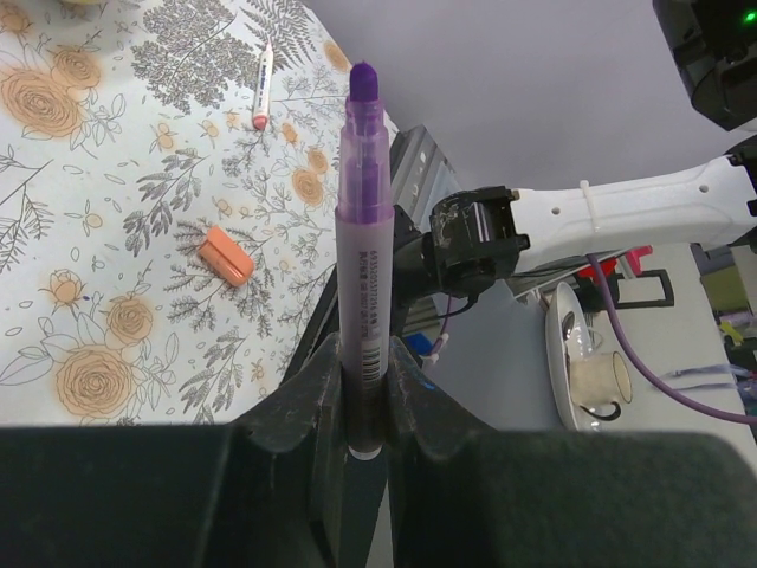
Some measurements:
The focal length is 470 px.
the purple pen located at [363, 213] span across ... 1 cm
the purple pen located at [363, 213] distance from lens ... 8 cm
